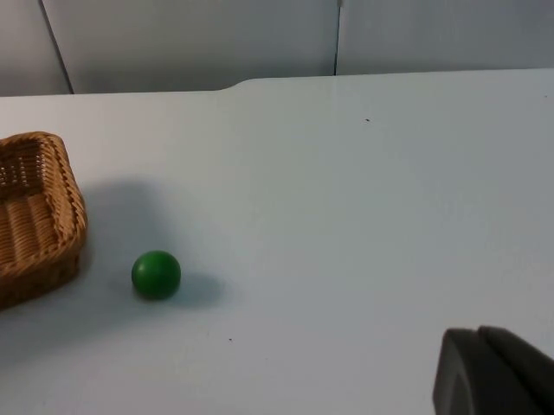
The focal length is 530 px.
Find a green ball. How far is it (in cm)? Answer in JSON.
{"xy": [157, 270], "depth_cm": 46.6}
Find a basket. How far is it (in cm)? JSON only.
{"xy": [43, 215], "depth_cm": 55.0}
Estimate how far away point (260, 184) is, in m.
0.596
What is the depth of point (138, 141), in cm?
66.1
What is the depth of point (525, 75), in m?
0.744
